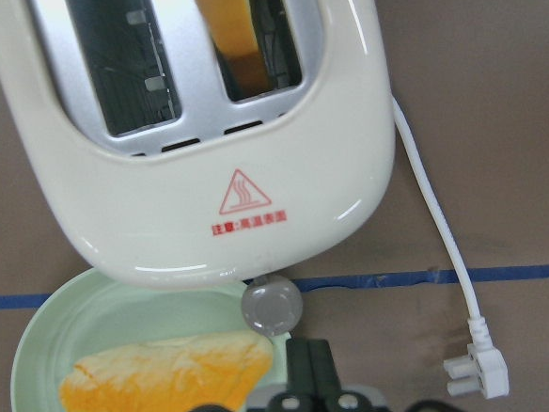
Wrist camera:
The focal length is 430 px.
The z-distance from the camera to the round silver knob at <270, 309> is 170 millimeters.
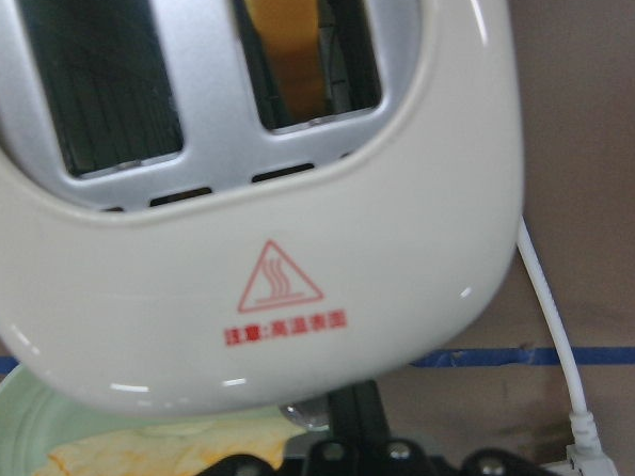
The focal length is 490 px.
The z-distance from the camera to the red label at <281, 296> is 102 millimeters.
